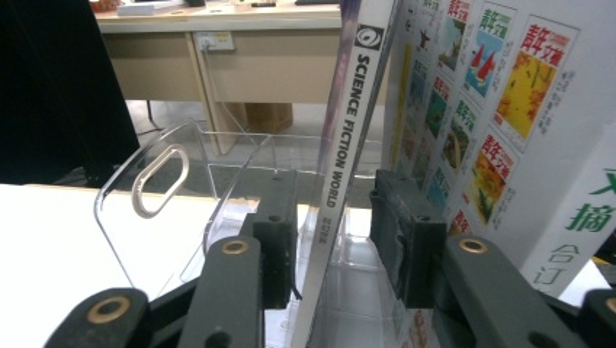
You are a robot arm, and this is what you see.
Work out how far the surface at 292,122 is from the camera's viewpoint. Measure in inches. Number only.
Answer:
83.2
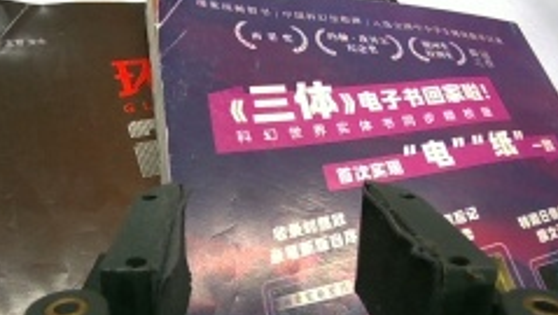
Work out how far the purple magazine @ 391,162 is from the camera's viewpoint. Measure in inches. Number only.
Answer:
7.2
